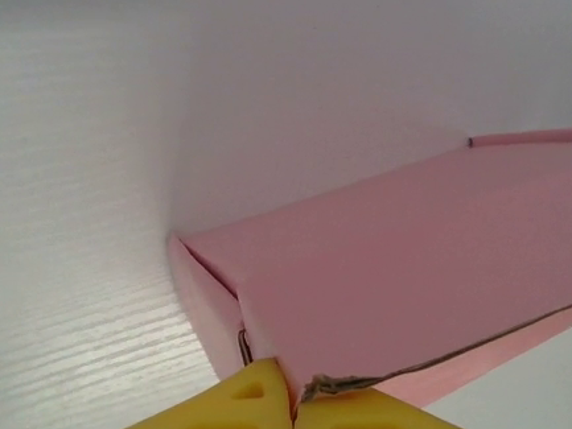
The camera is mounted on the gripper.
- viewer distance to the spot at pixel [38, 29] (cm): 17.0
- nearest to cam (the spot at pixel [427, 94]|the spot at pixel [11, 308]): spot at pixel [11, 308]
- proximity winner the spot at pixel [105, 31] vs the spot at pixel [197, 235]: spot at pixel [105, 31]
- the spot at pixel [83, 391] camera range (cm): 20.6
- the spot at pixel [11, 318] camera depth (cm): 18.8
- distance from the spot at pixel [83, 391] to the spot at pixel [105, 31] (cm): 13.7
